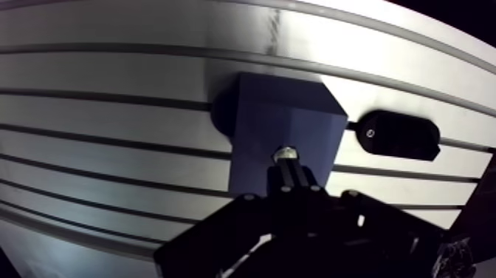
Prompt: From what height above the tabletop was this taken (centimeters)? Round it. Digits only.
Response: 24

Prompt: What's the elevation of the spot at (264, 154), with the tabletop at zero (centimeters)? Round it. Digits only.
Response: 7

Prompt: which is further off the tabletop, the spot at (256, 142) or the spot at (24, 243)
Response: spot at (256, 142)

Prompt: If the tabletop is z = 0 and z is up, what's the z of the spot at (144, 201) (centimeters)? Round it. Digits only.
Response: 0

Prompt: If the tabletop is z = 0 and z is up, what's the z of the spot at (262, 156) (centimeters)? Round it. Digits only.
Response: 7

